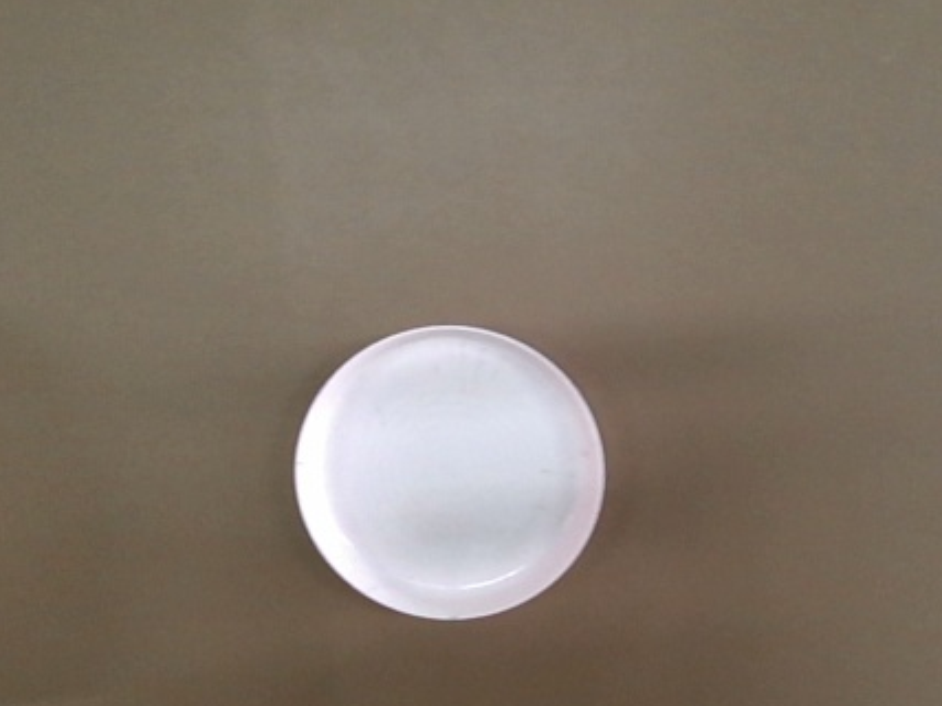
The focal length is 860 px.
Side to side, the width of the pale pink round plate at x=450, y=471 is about 187 mm.
